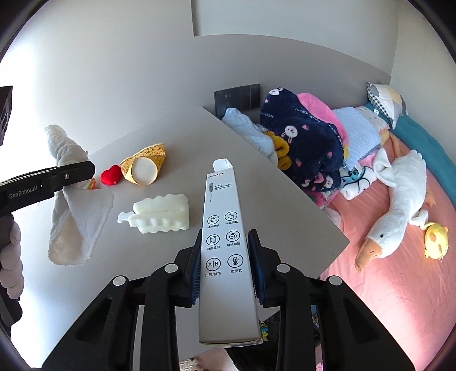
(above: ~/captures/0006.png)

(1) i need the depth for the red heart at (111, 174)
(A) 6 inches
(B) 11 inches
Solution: B
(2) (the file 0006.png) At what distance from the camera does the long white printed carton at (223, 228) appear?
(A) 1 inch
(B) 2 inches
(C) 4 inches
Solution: C
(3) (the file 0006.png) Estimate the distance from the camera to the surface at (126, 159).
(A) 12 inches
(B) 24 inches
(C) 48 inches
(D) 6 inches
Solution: A
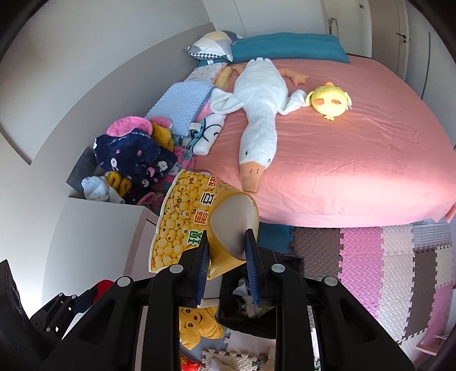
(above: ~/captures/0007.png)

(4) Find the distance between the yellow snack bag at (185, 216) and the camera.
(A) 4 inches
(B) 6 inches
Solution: B
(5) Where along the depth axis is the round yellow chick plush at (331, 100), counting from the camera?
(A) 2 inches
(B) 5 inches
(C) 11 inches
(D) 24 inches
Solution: D
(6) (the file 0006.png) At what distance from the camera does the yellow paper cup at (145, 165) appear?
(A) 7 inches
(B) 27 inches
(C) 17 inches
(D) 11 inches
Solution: D
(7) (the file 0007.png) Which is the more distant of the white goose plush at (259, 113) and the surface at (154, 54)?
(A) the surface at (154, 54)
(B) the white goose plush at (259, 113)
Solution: A
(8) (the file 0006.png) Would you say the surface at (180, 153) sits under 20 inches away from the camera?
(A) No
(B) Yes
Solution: B
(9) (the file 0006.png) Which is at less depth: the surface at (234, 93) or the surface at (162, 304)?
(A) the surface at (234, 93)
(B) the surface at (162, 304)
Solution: B
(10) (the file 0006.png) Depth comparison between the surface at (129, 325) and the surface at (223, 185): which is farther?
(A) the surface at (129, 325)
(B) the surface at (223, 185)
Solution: B
